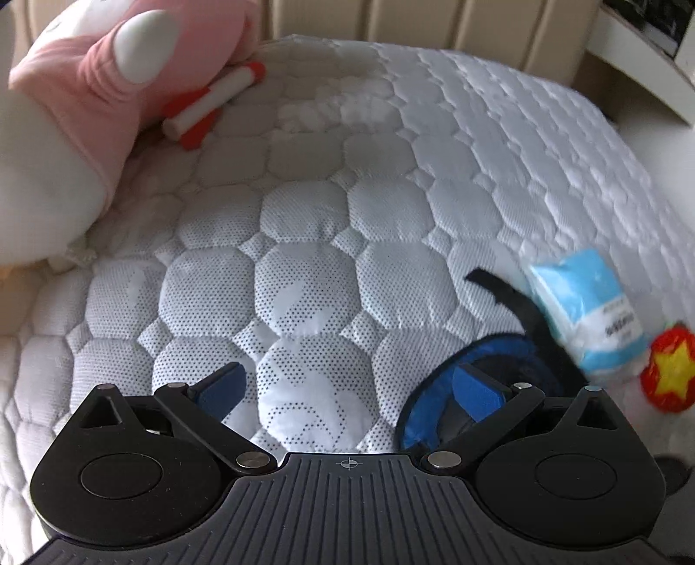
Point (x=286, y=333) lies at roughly 20.3 centimeters from the camera.
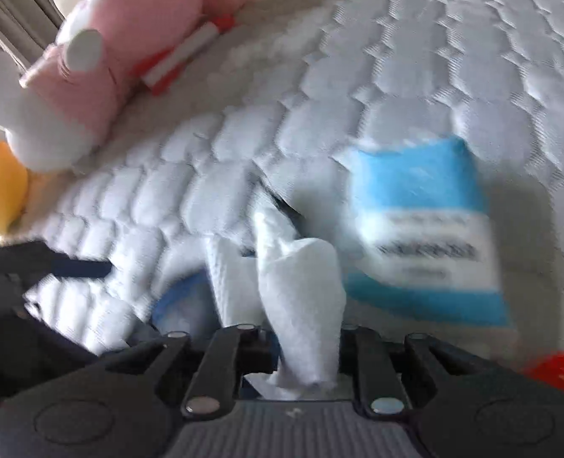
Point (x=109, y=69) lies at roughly 32.9 centimeters from the camera.
